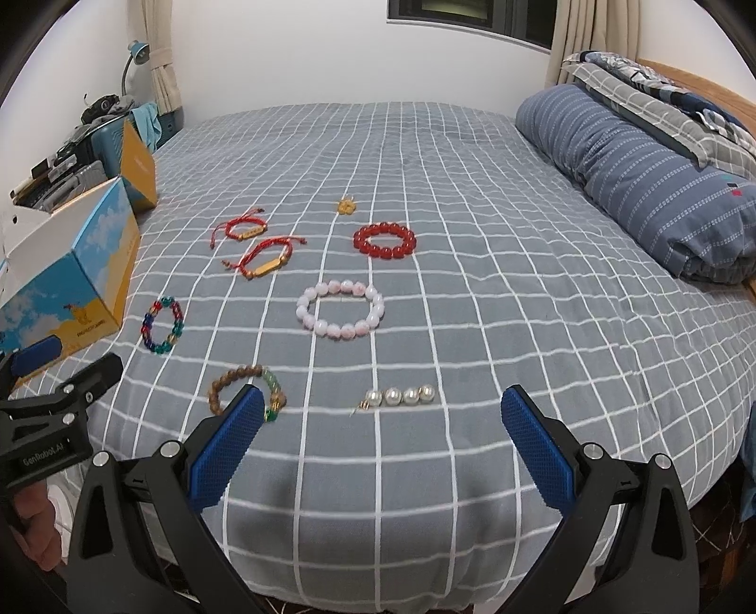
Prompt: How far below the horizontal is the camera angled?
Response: 45°.

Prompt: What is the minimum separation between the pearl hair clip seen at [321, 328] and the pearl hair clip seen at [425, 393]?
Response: 2.1 inches.

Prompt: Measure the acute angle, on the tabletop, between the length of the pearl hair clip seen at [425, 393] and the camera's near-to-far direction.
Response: 81°.

